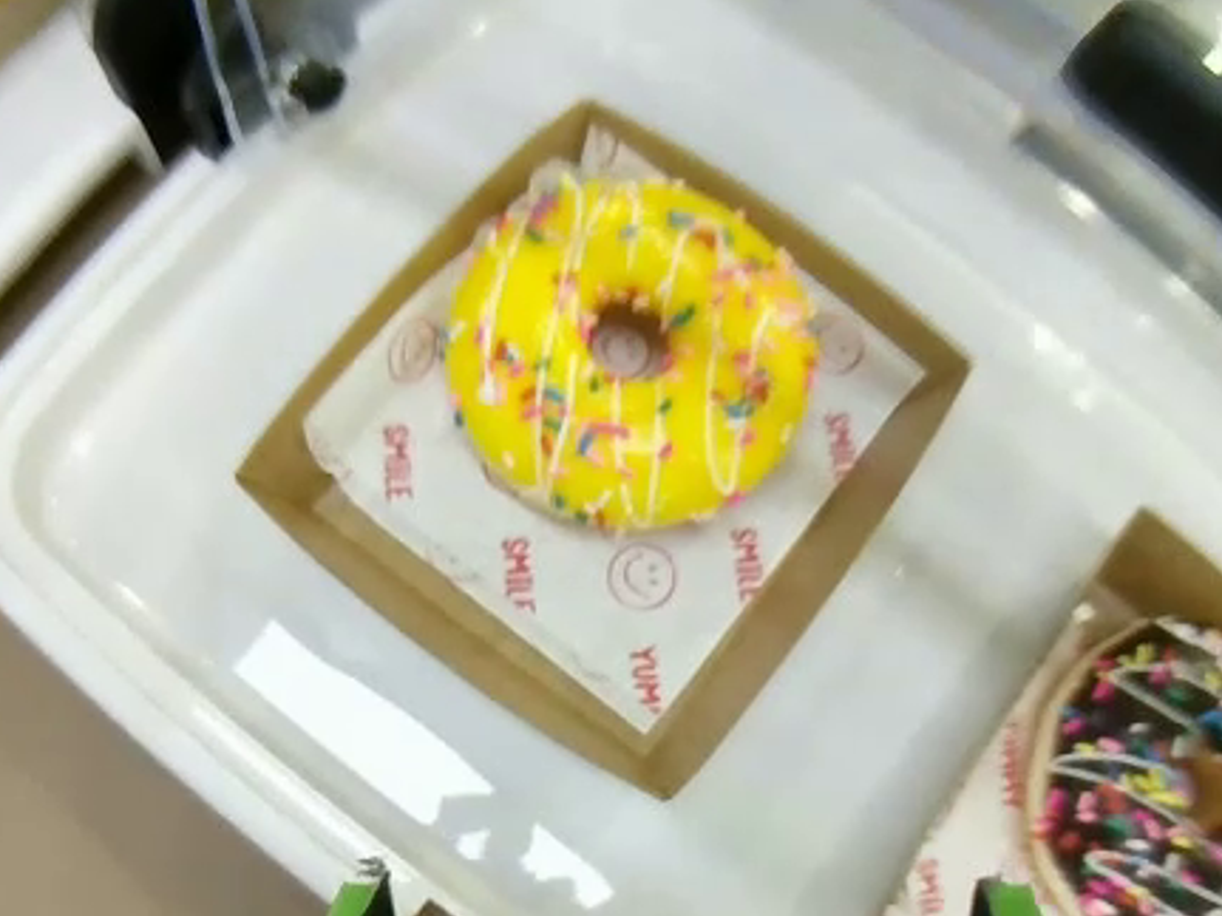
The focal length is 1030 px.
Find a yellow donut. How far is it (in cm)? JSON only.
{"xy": [667, 446], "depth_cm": 24.1}
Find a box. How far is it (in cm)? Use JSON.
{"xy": [656, 755], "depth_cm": 24.7}
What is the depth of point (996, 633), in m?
0.273
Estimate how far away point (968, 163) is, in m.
0.300
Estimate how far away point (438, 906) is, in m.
0.253
